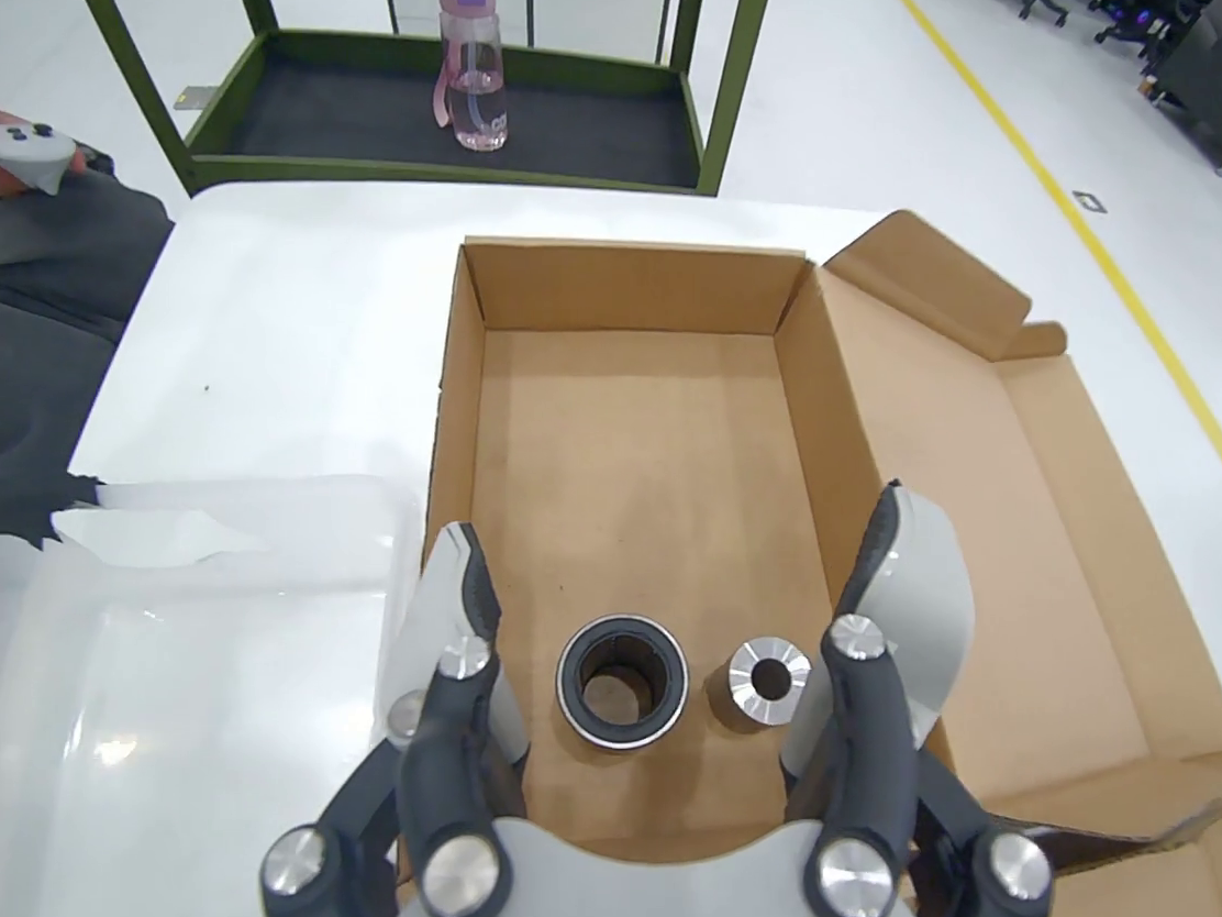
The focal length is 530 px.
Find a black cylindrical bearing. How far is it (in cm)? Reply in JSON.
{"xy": [634, 644], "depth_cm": 22.1}
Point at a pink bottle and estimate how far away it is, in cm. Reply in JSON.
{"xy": [467, 100], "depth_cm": 68.5}
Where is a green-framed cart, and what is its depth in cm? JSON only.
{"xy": [311, 103], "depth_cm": 71.6}
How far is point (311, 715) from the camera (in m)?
0.247
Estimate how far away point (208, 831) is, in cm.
22.1
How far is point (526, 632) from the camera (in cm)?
27.5
